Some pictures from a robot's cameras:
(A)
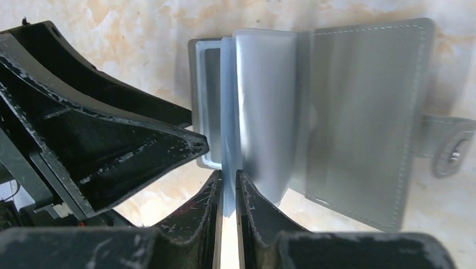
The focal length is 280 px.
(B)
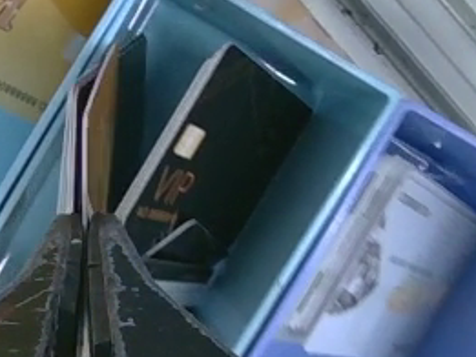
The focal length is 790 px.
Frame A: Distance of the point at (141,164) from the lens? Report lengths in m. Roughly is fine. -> It's roughly 0.16 m from the lens.
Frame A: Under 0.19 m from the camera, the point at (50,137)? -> yes
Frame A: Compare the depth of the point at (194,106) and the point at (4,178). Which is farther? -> The point at (194,106).
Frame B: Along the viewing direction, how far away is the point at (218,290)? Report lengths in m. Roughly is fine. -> Approximately 0.23 m.
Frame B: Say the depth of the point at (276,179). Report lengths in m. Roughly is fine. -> About 0.23 m from the camera.
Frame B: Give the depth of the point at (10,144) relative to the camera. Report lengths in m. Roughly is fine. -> It's roughly 0.27 m from the lens.
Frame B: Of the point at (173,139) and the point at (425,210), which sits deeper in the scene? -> The point at (425,210) is more distant.
